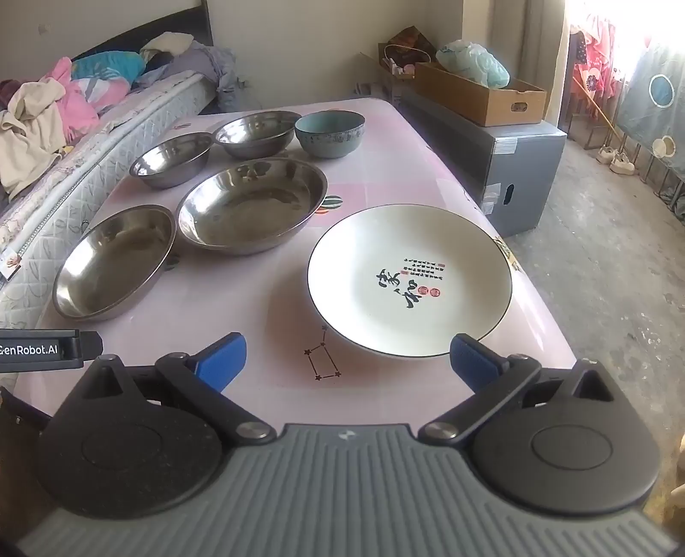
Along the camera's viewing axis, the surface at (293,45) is 163.7 cm out.
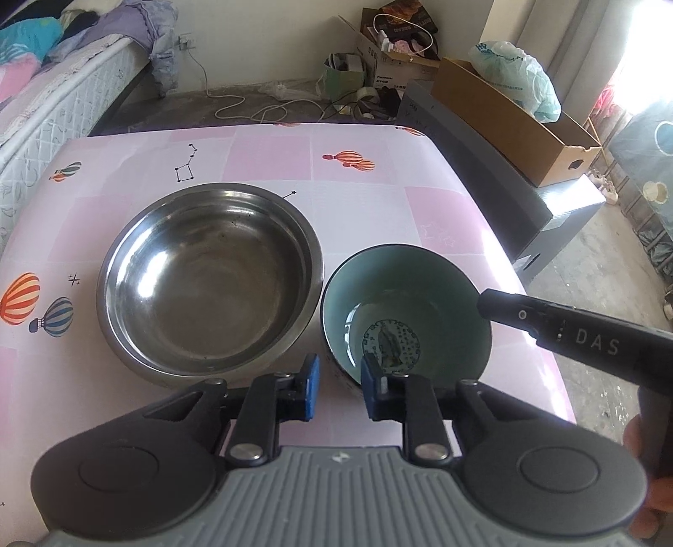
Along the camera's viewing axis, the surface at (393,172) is 35.1 cm out.
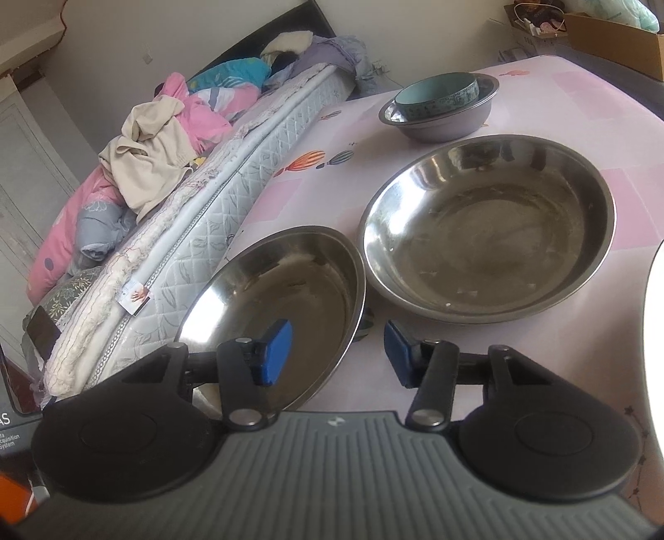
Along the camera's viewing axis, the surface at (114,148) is 79.6 cm out.
